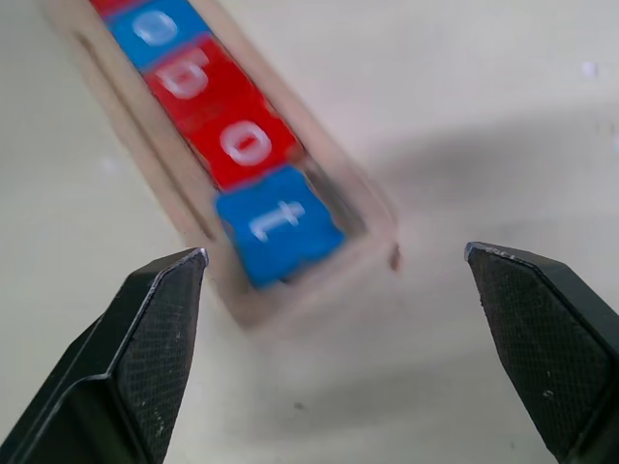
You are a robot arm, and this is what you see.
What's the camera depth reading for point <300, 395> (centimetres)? 11.3 cm.
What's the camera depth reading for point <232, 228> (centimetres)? 12.3 cm.
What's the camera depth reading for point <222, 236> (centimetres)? 12.7 cm.
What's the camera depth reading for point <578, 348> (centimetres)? 6.3 cm.
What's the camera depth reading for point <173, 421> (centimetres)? 7.5 cm.
